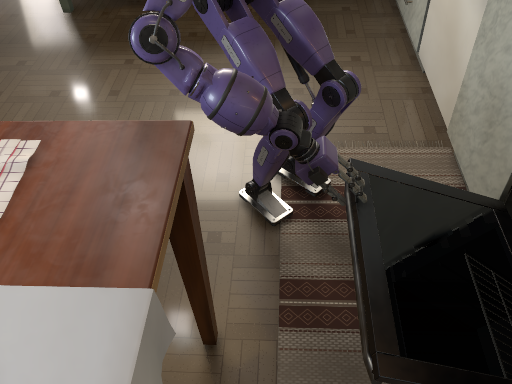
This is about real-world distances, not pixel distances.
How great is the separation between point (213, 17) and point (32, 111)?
1319 mm

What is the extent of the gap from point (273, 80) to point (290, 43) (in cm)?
17.6

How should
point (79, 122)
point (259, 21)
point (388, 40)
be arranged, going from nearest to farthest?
1. point (79, 122)
2. point (388, 40)
3. point (259, 21)

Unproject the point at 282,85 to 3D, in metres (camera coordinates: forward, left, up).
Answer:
(1.272, -0.073, 0.293)

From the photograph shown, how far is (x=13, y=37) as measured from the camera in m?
2.746

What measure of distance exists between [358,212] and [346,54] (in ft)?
5.119

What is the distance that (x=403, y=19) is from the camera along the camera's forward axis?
2.664 m

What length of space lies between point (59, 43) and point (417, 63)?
1990 mm

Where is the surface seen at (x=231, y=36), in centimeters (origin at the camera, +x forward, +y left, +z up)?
(124.3, 6.6, 41.8)

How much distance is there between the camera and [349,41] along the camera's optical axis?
2.531 metres

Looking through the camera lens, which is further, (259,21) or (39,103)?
(259,21)

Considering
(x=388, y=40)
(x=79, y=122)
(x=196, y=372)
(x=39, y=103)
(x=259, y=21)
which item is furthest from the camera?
(x=259, y=21)

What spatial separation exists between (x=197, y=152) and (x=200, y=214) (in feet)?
1.152

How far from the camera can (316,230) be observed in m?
1.594

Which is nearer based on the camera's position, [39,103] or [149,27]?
[149,27]

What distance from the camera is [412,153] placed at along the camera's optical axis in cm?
185.3

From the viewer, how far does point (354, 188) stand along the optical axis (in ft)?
3.586

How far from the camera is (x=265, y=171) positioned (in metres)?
1.468

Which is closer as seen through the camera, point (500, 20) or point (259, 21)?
point (500, 20)

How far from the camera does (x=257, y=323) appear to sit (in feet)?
4.464

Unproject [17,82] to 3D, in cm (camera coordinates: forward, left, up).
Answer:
(238.2, 123.0, 56.5)

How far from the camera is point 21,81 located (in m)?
2.387

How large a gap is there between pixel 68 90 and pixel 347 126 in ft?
4.544
